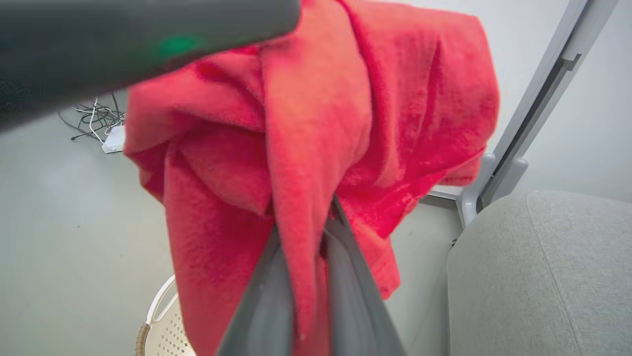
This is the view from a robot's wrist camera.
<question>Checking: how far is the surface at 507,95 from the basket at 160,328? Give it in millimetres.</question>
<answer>851mm</answer>
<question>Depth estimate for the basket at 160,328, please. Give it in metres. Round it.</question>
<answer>0.41m</answer>
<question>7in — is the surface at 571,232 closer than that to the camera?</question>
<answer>nope</answer>
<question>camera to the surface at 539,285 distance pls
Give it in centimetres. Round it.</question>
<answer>27cm</answer>
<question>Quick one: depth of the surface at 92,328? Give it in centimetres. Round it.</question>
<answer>51cm</answer>
